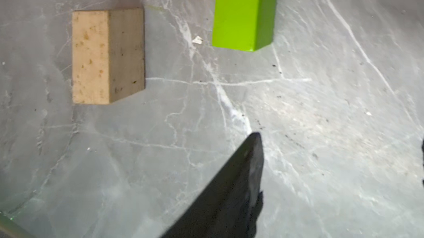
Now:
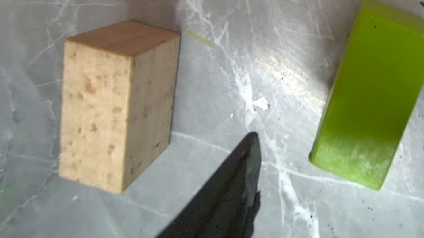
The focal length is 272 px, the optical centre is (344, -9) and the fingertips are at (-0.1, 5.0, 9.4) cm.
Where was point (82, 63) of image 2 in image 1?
[81, 22]
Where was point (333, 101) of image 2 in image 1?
[216, 4]
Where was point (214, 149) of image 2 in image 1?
[174, 83]
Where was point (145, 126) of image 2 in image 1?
[122, 62]
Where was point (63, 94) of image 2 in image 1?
[72, 46]
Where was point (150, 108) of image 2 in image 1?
[125, 51]
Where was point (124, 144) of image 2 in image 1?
[108, 68]
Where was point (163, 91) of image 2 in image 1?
[134, 43]
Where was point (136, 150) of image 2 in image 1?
[117, 77]
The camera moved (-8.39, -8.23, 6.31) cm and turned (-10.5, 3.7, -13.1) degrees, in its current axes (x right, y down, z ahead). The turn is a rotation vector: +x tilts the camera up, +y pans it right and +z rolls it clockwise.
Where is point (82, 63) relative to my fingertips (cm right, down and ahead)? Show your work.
Match in image 1: (81, 22)
Lens distortion: small
With the camera's turn undone = (81, 22) rotated by (10.5, -3.7, 13.1) degrees = (45, -95)
Parallax in y = -95 - 63 = -158 px
Pixels from centre = -95 - (-9) = -86 px
Depth = (focal length * move down - pixels from centre * move ahead) / parallax = (272 * (-8.23) - (-86) * 6.31) / (-158) = (-2238.56 - (-542.66)) / (-158) = -1695.9 / (-158) = 10.7 cm
Right of the camera ≈ -10.4 cm
Down from the camera ≈ 2.7 cm
From the fingertips = (right, down, depth) - fingertips = (-10.4, 2.7, 10.7) - (-0.1, 5.0, 9.4) = (-10.3, -2.3, 1.3) cm
Between the fingers? no
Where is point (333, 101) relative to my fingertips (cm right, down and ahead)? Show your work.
Match in image 1: (216, 4)
Lens distortion: small
With the camera's turn undone = (216, 4) rotated by (10.5, -3.7, 13.1) degrees = (198, -79)
Parallax in y = -79 - 101 = -180 px
Pixels from centre = -79 - (-9) = -70 px
Depth = (focal length * move down - pixels from centre * move ahead) / parallax = (272 * (-8.23) - (-70) * 6.31) / (-180) = (-2238.56 - (-441.7)) / (-180) = -1796.86 / (-180) = 10.0 cm
Right of the camera ≈ -0.4 cm
Down from the camera ≈ 3.8 cm
From the fingertips = (right, down, depth) - fingertips = (-0.4, 3.8, 10.0) - (-0.1, 5.0, 9.4) = (-0.3, -1.2, 0.6) cm
Between the fingers? maybe
